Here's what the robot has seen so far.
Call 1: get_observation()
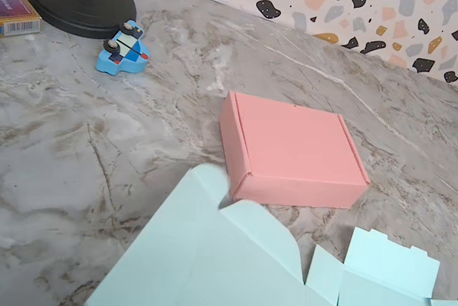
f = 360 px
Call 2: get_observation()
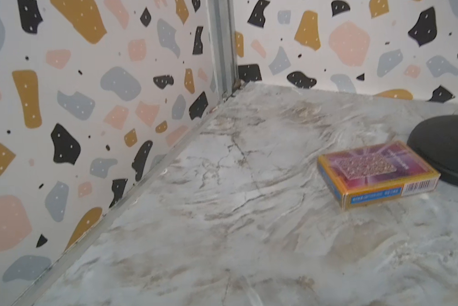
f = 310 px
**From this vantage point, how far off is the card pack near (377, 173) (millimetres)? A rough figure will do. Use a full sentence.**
The card pack near (377, 173) appears at a camera distance of 284 mm.

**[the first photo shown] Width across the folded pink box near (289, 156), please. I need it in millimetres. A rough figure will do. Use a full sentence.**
The folded pink box near (289, 156) is roughly 111 mm across.

